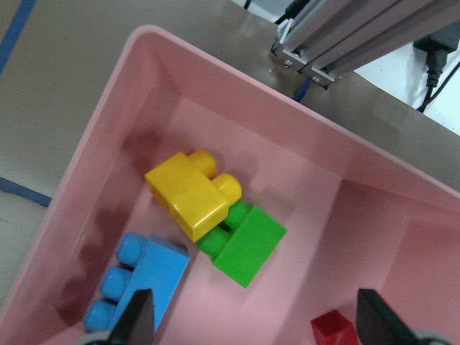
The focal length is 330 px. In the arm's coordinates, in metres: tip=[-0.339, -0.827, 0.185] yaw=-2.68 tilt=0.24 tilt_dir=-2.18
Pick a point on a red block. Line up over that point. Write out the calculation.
Red block: at (333, 330)
Spot straight below the gripper: (214, 239)
Gap right in the picture ≈ 0.119 m
Gap up in the picture ≈ -0.099 m
Picture right, in the arm's axes = (cos(yaw), sin(yaw)) = (cos(-2.68), sin(-2.68)) = (-0.895, -0.445)
Picture up, in the arm's axes = (-sin(yaw), cos(yaw)) = (0.445, -0.895)
Move = gap right × picture right + gap up × picture up = 0.119 × (-0.895, -0.445) + (-0.099) × (0.445, -0.895) = (-0.151, 0.036) m
Target = tip + move = (-0.339, -0.827) + (-0.151, 0.036) = (-0.490, -0.791) m
Length of the move = √((-0.151)² + 0.036²) = 0.155 m
Lined up to begin with (within 0.02 m)? 0.155 ≥ 0.02, so no
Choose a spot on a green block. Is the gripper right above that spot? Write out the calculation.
Green block: at (240, 249)
Spot straight below the gripper: (214, 239)
Gap right in the picture ≈ 0.022 m
Gap up in the picture ≈ -0.009 m
Picture right, in the arm's axes = (cos(yaw), sin(yaw)) = (cos(-2.68), sin(-2.68)) = (-0.895, -0.445)
Picture up, in the arm's axes = (-sin(yaw), cos(yaw)) = (0.445, -0.895)
Move = gap right × picture right + gap up × picture up = 0.022 × (-0.895, -0.445) + (-0.009) × (0.445, -0.895) = (-0.024, -0.002) m
Target = tip + move = (-0.339, -0.827) + (-0.024, -0.002) = (-0.363, -0.829) m
Length of the move = √((-0.024)² + (-0.002)²) = 0.024 m
Lined up (within 0.02 m)? 0.024 ≥ 0.02, so no
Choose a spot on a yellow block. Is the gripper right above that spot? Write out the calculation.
Yellow block: at (198, 201)
Spot straight below the gripper: (214, 239)
Gap right in the picture ≈ -0.015 m
Gap up in the picture ≈ 0.037 m
Picture right, in the arm's axes = (cos(yaw), sin(yaw)) = (cos(-2.68), sin(-2.68)) = (-0.895, -0.445)
Picture up, in the arm's axes = (-sin(yaw), cos(yaw)) = (0.445, -0.895)
Move = gap right × picture right + gap up × picture up = -0.015 × (-0.895, -0.445) + 0.037 × (0.445, -0.895) = (0.030, -0.026) m
Target = tip + move = (-0.339, -0.827) + (0.030, -0.026) = (-0.309, -0.853) m
Length of the move = √(0.030² + (-0.026)²) = 0.040 m
Lined up (within 0.02 m)? 0.040 ≥ 0.02, so no
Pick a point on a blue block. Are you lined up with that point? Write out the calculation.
Blue block: at (159, 261)
Spot straight below the gripper: (214, 239)
Gap right in the picture ≈ -0.048 m
Gap up in the picture ≈ -0.015 m
Picture right, in the arm's axes = (cos(yaw), sin(yaw)) = (cos(-2.68), sin(-2.68)) = (-0.895, -0.445)
Picture up, in the arm's axes = (-sin(yaw), cos(yaw)) = (0.445, -0.895)
Move = gap right × picture right + gap up × picture up = -0.048 × (-0.895, -0.445) + (-0.015) × (0.445, -0.895) = (0.036, 0.035) m
Target = tip + move = (-0.339, -0.827) + (0.036, 0.035) = (-0.303, -0.792) m
Length of the move = √(0.036² + 0.035²) = 0.050 m
Lined up (within 0.02 m)? 0.050 ≥ 0.02, so no
